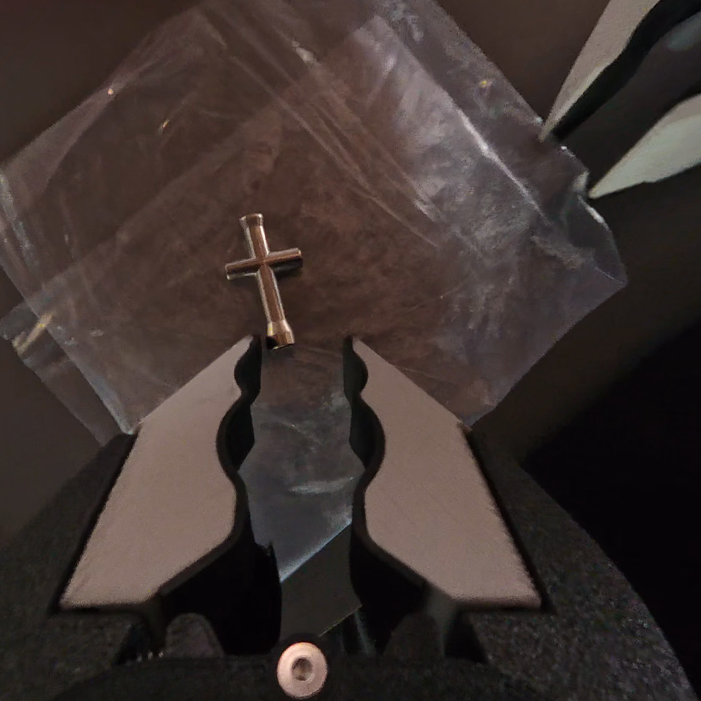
Say the depth of point <32, 125>. Measure in inches.
5.7 in
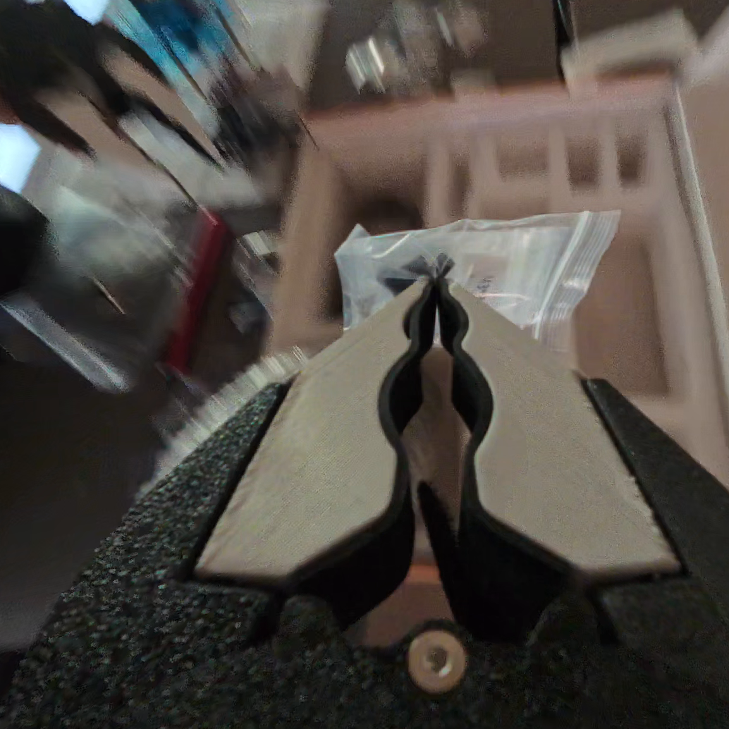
Say the depth of the foam-lined box at <559, 162>. Measure in inches.
13.7 in
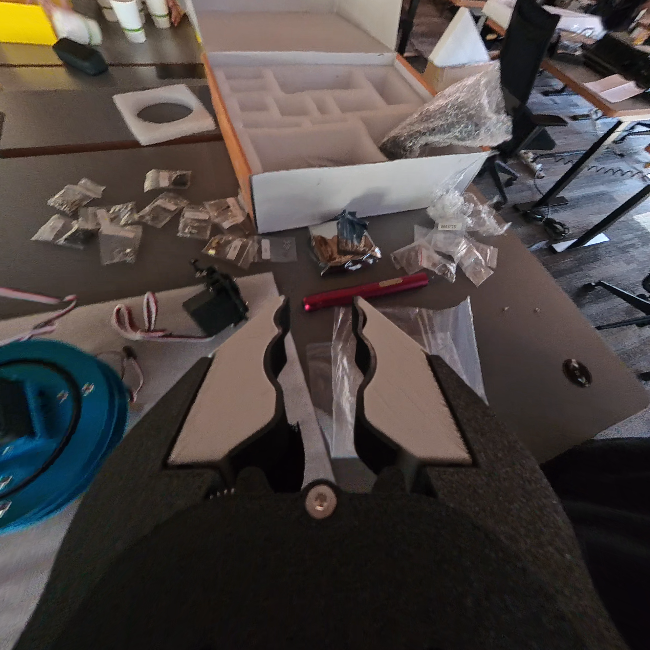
Say the depth of point <553, 406>. Measure in inches.
12.0 in
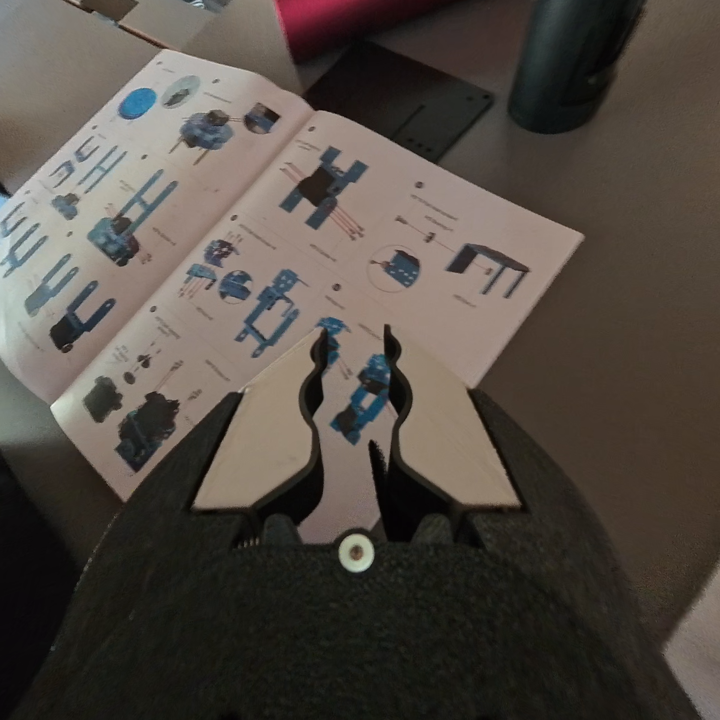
Say the depth of point <5, 10>. Measure in inches.
51.0 in
